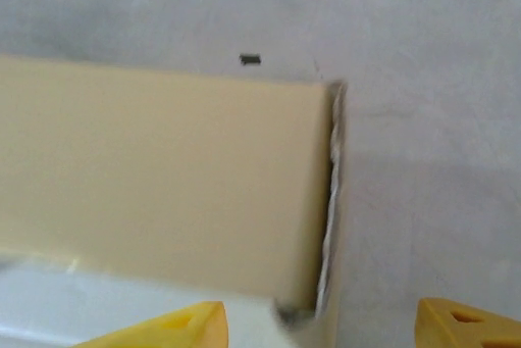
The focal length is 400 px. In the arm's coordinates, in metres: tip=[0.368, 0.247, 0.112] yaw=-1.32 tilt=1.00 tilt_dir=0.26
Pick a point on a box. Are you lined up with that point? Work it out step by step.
Box: at (153, 193)
Spot straight below the gripper: (319, 322)
Offset right in the image ≈ -0.023 m
Offset up in the image ≈ 0.010 m
Image right, in the arm's axes = (cos(yaw), sin(yaw)) = (cos(-1.32), sin(-1.32)) = (0.248, -0.969)
Image up, in the arm's axes = (-sin(yaw), cos(yaw)) = (0.969, 0.248)
Move = offset right × image right + offset up × image up = -0.023 × (0.248, -0.969) + 0.010 × (0.969, 0.248) = (0.004, 0.025) m
Goal = tip + move = (0.368, 0.247) + (0.004, 0.025) = (0.372, 0.272) m
Length of the move = √(0.004² + 0.025²) = 0.025 m
Lined up (within 0.02 m)? 0.025 ≥ 0.02, so no
